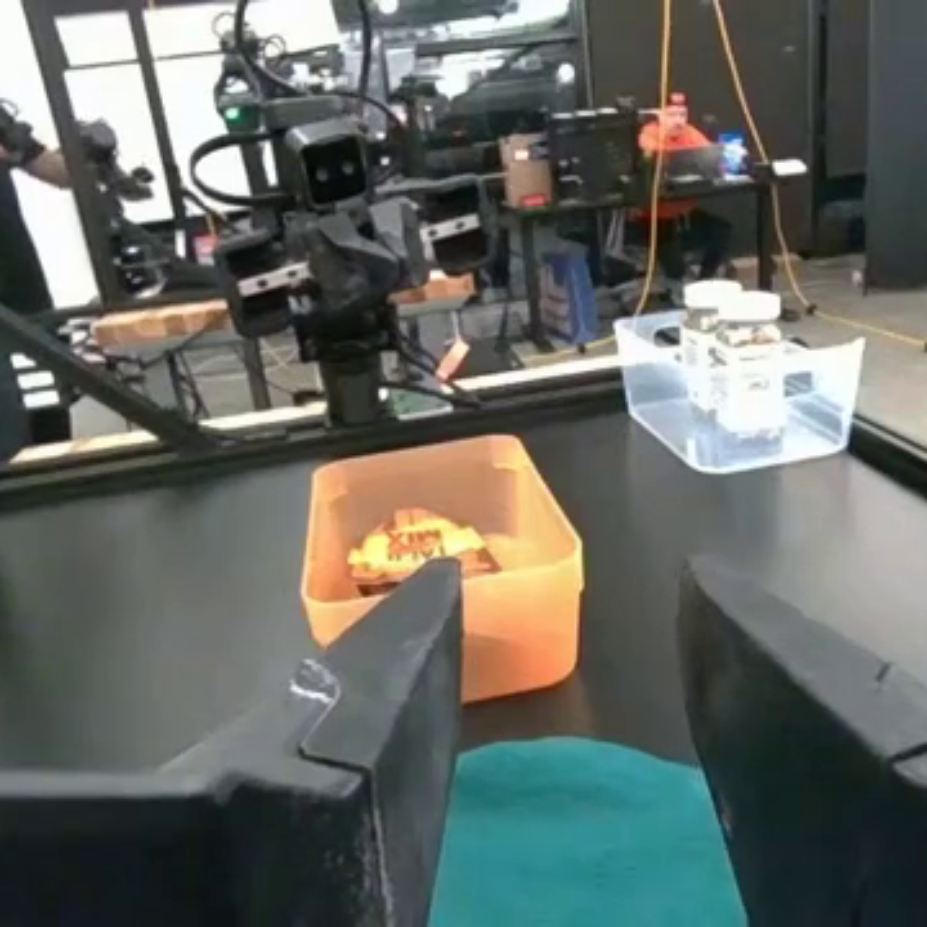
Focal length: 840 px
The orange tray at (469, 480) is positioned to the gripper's left.
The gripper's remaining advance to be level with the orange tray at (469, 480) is 40.0 cm.
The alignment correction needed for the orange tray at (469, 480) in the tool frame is 3.6 cm to the left and 14.5 cm down.
